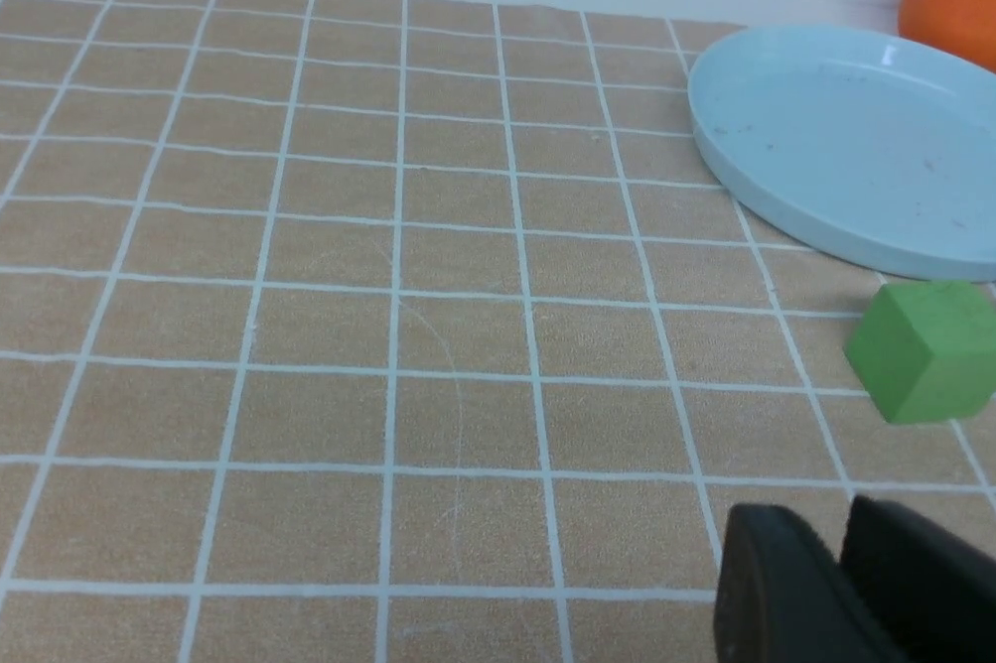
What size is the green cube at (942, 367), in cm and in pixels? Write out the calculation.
Actual size ≈ 5.3 cm
Edge pixels: (882, 286), (976, 412)
Size in the image = √((976 - 882)² + (412 - 286)²) = 157 px
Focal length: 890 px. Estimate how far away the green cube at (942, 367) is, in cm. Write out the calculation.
Distance from the camera = focal length × actual size / size in the image = 890 × 5.3 / 157 = 30.0 cm
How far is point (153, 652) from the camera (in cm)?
21.3
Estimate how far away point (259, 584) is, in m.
0.228
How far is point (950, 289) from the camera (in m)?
0.299
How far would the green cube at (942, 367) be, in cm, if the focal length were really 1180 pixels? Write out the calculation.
Distance from the camera = focal length × actual size / size in the image = 1180 × 5.3 / 157 = 39.8 cm
